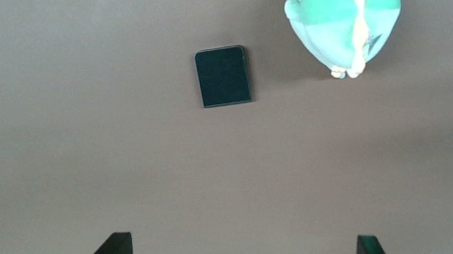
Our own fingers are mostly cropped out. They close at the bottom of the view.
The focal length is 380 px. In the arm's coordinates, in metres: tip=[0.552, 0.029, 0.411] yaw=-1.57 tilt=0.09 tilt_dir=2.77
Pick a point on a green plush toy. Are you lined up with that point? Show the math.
Green plush toy: at (344, 10)
Going straight down, the gripper lands at: (272, 90)
Error right in the image: about 0.075 m
Error up in the image: about 0.108 m
Image right, in the arm's axes = (cos(yaw), sin(yaw)) = (cos(-1.57), sin(-1.57)) = (0.001, -1.000)
Image up, in the arm's axes = (-sin(yaw), cos(yaw)) = (1.000, 0.001)
Move = error right * image right + error up * image up = 0.075 * (0.001, -1.000) + 0.108 * (1.000, 0.001) = (0.108, -0.075) m
Goal = tip + move = (0.552, 0.029) + (0.108, -0.075) = (0.660, -0.046) m
Distance to move = sqrt(0.108^2 + (-0.075)^2) = 0.131 m
Lined up (within 0.02 m)? 0.131 >= 0.02, so no
